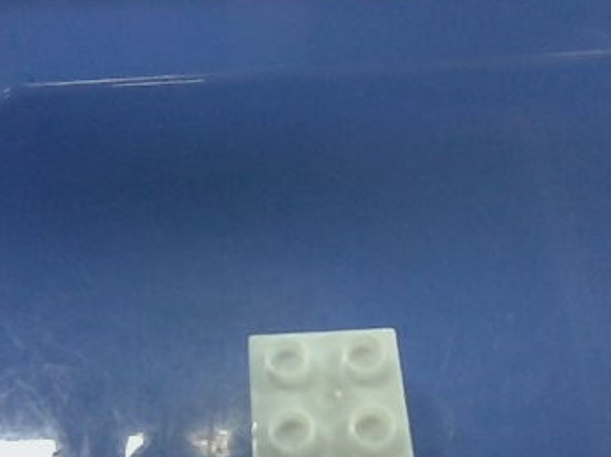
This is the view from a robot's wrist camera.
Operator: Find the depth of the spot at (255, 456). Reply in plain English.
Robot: The camera is 6.1 inches from the spot at (255, 456).
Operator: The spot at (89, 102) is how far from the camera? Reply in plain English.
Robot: I'd say 9.5 inches.
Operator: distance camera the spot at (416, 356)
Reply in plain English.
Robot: The depth is 7.6 inches.
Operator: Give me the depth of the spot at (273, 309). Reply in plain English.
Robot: Looks like 7.9 inches.
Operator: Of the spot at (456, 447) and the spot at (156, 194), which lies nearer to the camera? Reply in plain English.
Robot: Pretty sure it's the spot at (456, 447).
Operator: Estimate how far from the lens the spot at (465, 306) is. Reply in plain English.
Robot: 7.9 inches or so.
